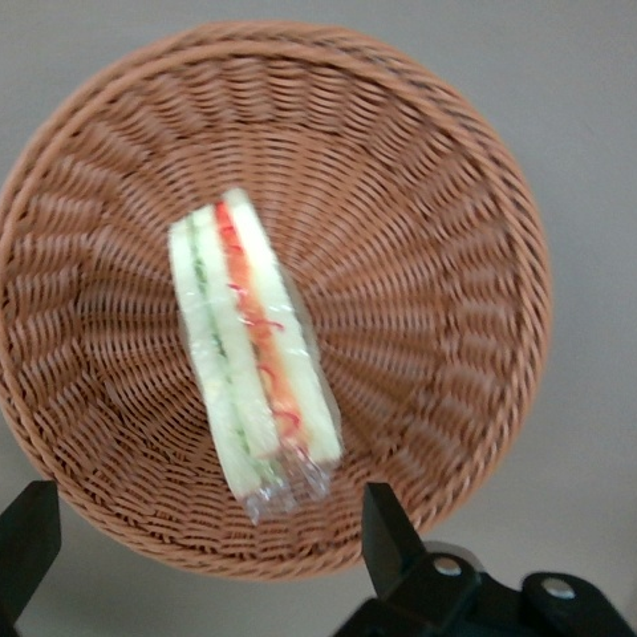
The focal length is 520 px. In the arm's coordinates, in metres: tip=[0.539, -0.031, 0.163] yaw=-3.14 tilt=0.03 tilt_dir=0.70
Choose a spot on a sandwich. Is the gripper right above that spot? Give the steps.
Sandwich: at (250, 358)
Going straight down, the gripper lands at: (224, 434)
Offset right in the image ≈ 0.010 m
Offset up in the image ≈ 0.027 m
Image right, in the arm's axes = (cos(yaw), sin(yaw)) = (cos(-3.14), sin(-3.14)) = (-1.000, -0.002)
Image up, in the arm's axes = (-sin(yaw), cos(yaw)) = (0.002, -1.000)
Move = offset right × image right + offset up × image up = 0.010 × (-1.000, -0.002) + 0.027 × (0.002, -1.000) = (-0.010, -0.027) m
New position = tip + move = (0.539, -0.031) + (-0.010, -0.027) = (0.529, -0.058) m
Length of the move = √((-0.010)² + (-0.027)²) = 0.029 m
Lined up (within 0.02 m)? 0.029 ≥ 0.02, so no
